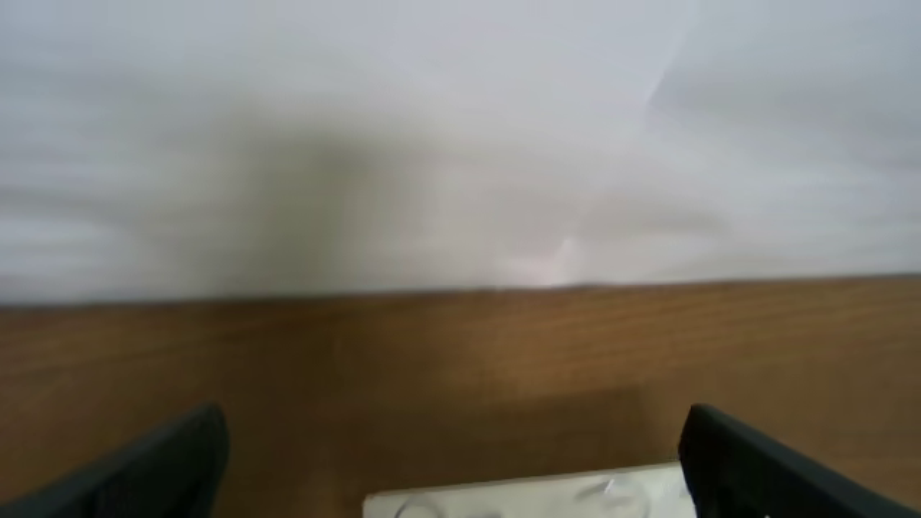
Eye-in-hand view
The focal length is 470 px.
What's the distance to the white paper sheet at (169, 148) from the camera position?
Maybe 8.1 in.
